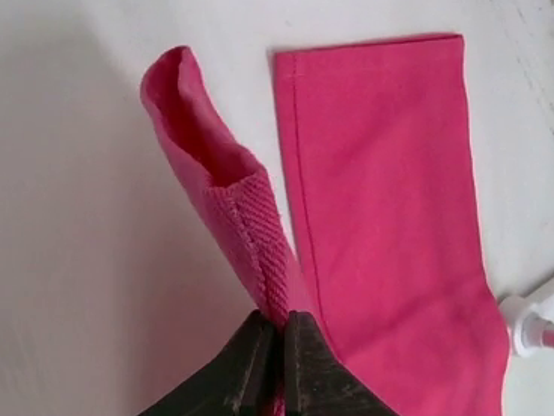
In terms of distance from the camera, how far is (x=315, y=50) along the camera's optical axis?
1.391 feet

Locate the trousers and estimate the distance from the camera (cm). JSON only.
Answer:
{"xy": [384, 220], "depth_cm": 46.8}

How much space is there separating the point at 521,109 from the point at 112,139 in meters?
0.419

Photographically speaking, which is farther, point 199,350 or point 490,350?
point 490,350

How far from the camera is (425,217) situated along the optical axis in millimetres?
498

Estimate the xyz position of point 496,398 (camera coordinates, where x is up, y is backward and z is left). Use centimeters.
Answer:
(-18.7, -55.6, -21.6)

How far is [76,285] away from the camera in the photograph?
0.328 m

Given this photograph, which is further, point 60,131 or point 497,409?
point 497,409

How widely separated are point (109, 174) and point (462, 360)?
34.4 cm

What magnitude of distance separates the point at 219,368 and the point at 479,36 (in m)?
0.510

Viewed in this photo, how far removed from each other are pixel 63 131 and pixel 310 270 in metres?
0.191

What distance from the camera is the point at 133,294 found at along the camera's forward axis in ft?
1.140

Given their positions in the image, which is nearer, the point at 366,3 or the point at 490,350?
the point at 366,3

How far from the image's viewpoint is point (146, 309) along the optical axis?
0.353 meters

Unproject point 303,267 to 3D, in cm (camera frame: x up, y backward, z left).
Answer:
(-4.3, -42.0, -1.9)

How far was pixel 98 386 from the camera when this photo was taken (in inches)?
13.23

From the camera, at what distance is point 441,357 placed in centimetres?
49.3

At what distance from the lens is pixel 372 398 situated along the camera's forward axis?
0.086 m
